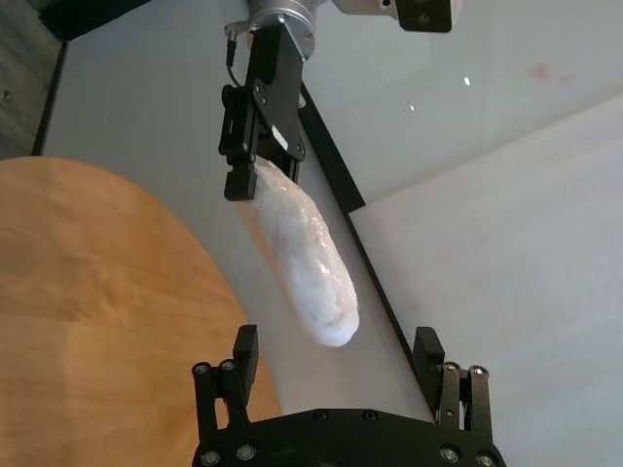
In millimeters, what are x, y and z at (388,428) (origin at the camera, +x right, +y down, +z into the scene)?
(22, 56, 110)

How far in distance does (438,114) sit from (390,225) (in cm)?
33.8

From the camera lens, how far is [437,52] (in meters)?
1.041

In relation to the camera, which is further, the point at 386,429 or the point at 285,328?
the point at 285,328

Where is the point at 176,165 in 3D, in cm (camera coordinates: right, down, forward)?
(-40.1, -20.8, 114.1)

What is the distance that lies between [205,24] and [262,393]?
59.72 inches

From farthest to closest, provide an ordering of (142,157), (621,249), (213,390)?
1. (142,157)
2. (621,249)
3. (213,390)

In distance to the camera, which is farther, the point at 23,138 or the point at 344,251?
the point at 23,138

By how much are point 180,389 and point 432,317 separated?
434 millimetres

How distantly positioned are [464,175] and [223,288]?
537mm

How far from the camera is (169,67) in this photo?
148.1 cm

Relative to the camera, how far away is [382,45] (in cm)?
113.2

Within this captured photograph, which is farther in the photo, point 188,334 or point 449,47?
point 449,47

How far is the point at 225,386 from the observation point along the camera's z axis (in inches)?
5.21

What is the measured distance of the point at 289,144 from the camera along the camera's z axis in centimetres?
29.3

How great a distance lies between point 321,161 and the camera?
945 mm

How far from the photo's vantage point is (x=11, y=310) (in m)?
0.261

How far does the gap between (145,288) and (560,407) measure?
1.913 feet

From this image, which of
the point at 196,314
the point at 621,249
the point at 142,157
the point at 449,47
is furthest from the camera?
the point at 142,157

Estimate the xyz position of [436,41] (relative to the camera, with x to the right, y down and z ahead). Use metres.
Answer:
(0.350, -0.544, 1.066)

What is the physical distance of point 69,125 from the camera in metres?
1.514

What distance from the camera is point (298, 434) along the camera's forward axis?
0.108 meters
